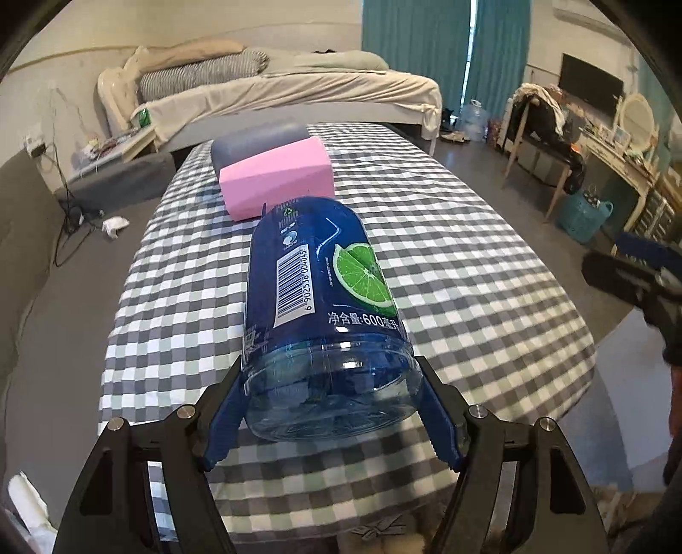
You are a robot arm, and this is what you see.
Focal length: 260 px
How far does the camera sit from the desk at (469,256)? Answer: 20.5cm
How far back from the lens is the blue cup at (324,307)? Answer: 9.0cm
Report the depth value at the spot at pixel (399,169). Answer: 30.7cm
Give me the difference in range between the spot at pixel (194,138) and the spot at pixel (302,209), the first being farther. Answer: 107.0cm
